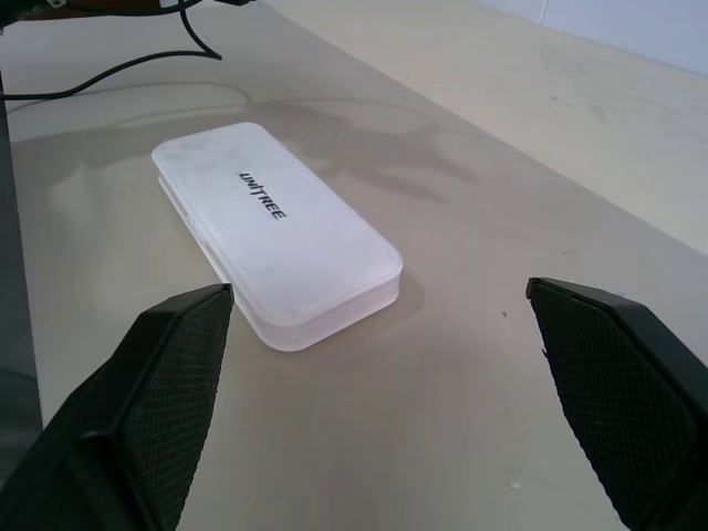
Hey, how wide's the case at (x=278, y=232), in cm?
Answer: roughly 9.1cm
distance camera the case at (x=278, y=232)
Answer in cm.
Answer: roughly 25.4cm
